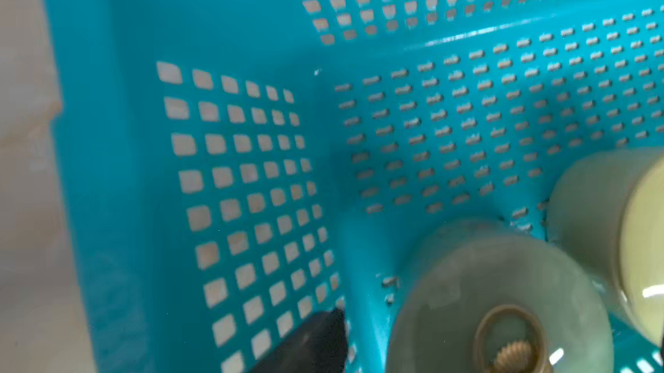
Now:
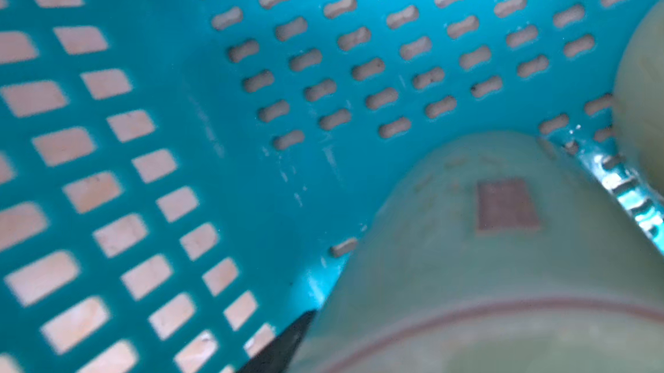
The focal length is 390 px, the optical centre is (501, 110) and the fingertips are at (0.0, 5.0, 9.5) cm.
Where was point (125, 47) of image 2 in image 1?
[311, 148]
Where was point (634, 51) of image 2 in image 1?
[562, 182]
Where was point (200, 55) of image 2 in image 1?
[339, 156]
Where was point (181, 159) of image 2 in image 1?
[324, 211]
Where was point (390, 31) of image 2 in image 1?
[440, 155]
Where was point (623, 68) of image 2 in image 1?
[556, 189]
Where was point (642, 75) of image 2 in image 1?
[564, 194]
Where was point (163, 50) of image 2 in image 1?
[324, 151]
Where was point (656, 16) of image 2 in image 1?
[572, 162]
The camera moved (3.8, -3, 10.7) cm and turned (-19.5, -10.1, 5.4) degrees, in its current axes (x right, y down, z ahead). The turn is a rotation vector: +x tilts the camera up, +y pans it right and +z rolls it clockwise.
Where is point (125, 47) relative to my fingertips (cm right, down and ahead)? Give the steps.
Same point in image 1: (311, 148)
Lens distortion: small
With the camera's turn undone = (311, 148) rotated by (19.5, 10.1, -5.4) degrees = (386, 29)
Shift in x = 386 - 125 = 261 px
Pixels from centre = 386 - 501 = -115 px
Depth = (focal length · move right - pixels from centre · move ahead) / shift = (390 · 3.8 - (-115) · 10.7) / 261 = (1482 - (-1230.5)) / 261 = 2712.5 / 261 = 10.4 cm
Right of the camera = (x - centre x) · depth / focal length = (125 - 501) · 10.4 / 390 = -10.0 cm
Down from the camera = (y - centre y) · depth / focal length = (47 - 110) · 10.4 / 390 = -1.7 cm
From the fingertips = (right, down, depth) - fingertips = (-10.0, -1.7, 10.4) - (0.0, 5.0, 9.5) = (-10.0, -6.7, 0.9) cm
Between the fingers? no
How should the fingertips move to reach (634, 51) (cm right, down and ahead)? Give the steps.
Same point in image 1: (562, 182)
Lens distortion: small, but non-square pixels can throw off triangulation
Estimated depth ≈ 11.4 cm
Right of the camera = (x - centre x) · depth / focal length = (634 - 501) · 11.4 / 390 = 3.9 cm
Down from the camera = (y - centre y) · depth / focal length = (51 - 110) · 11.4 / 390 = -1.7 cm
From the fingertips = (right, down, depth) - fingertips = (3.9, -1.7, 11.4) - (0.0, 5.0, 9.5) = (3.9, -6.7, 1.9) cm
Between the fingers? no
